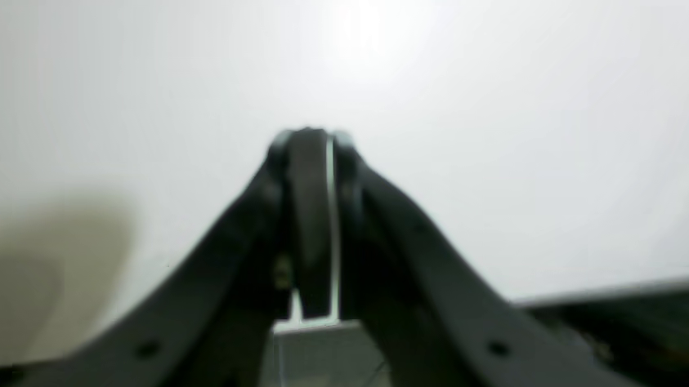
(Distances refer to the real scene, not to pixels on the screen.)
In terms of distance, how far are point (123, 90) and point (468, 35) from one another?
0.527ft

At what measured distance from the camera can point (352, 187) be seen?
0.091m

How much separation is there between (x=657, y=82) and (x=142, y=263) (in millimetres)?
328

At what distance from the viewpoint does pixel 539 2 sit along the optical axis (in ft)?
0.800

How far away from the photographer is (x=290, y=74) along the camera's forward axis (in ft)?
0.603

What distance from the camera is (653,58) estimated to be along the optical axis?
11.67 inches

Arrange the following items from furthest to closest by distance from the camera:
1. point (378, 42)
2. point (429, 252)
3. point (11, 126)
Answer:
1. point (378, 42)
2. point (11, 126)
3. point (429, 252)

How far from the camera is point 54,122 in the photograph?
0.148 meters

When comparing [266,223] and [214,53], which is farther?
[214,53]

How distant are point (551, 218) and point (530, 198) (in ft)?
0.073

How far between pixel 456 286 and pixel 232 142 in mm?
128

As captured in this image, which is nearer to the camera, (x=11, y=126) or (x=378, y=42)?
(x=11, y=126)

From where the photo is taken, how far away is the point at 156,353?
54 mm

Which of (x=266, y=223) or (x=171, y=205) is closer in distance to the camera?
(x=266, y=223)

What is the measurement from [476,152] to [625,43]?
134 mm

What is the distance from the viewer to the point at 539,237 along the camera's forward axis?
265 millimetres

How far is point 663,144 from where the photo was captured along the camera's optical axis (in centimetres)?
31.2

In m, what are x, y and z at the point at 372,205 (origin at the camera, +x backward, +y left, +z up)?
(-0.089, -0.005, -0.002)

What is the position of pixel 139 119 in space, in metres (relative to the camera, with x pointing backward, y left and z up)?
(-0.160, 0.075, 0.027)

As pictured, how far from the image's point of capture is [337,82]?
19.4 cm

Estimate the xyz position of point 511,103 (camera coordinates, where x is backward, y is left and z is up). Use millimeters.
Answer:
(-242, -88, 48)

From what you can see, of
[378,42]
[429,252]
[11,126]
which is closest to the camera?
[429,252]

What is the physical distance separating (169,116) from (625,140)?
27.6cm
